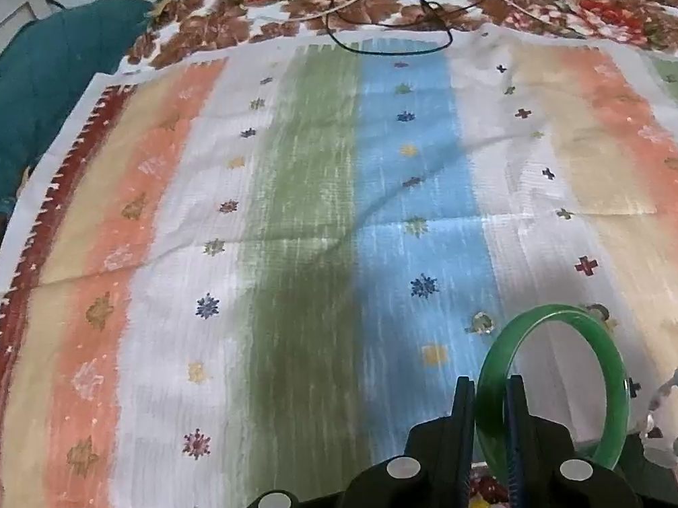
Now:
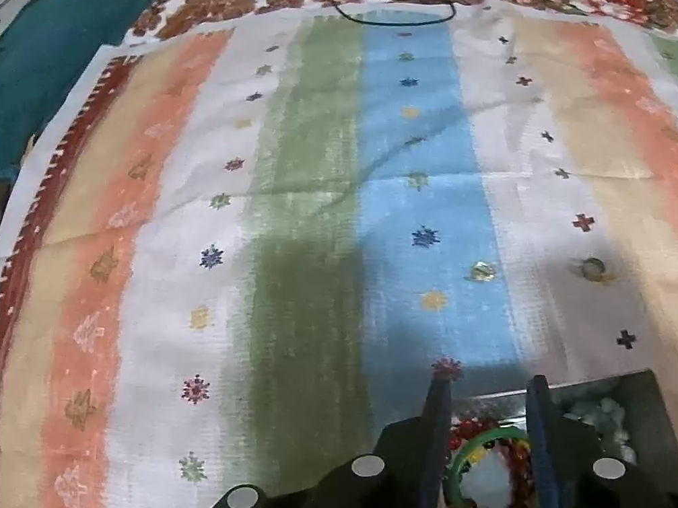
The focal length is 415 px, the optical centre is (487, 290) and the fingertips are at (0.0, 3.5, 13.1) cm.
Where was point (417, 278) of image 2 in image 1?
[416, 331]
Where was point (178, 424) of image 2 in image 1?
[180, 478]
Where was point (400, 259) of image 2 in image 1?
[399, 311]
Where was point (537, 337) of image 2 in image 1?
[540, 390]
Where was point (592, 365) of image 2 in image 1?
[596, 415]
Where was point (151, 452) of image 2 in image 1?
[154, 504]
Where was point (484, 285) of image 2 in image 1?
[485, 337]
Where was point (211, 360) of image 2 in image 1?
[210, 415]
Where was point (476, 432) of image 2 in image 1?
[479, 490]
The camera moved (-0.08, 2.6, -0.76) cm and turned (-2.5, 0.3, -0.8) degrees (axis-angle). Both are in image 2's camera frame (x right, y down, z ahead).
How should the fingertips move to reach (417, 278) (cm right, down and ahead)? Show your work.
In image 1: (416, 331)
Lens distortion: small
Without the rotation = (416, 331) rotated by (2.5, -0.3, 0.8) degrees = (414, 312)
Disparity in y = 312 - 278 = 34 px
Pixels from centre = 312 - 290 = 22 px
Depth = (focal length · move down - pixels from centre · move ahead) / disparity = (415 · 2.6 - 22 · (-0.76)) / 34 = (1079 - (-16.72)) / 34 = 1095.72 / 34 = 32.2 cm
Right of the camera = (x - centre x) · depth / focal length = (417 - 487) · 32.2 / 415 = -5.4 cm
Down from the camera = (y - centre y) · depth / focal length = (278 - 290) · 32.2 / 415 = -0.9 cm
From the fingertips = (right, down, depth) - fingertips = (-5.4, -0.9, 32.2) - (0.0, 3.5, 13.1) = (-5.4, -4.4, 19.1) cm
Between the fingers? no
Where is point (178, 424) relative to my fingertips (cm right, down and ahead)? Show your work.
In image 1: (180, 478)
Lens distortion: too large to triangulate
Estimated depth ≈ 21.7 cm
Right of the camera ≈ -21.5 cm
Down from the camera ≈ 9.3 cm
From the fingertips = (right, down, depth) - fingertips = (-21.5, 9.3, 21.7) - (0.0, 3.5, 13.1) = (-21.5, 5.8, 8.6) cm
Between the fingers? no
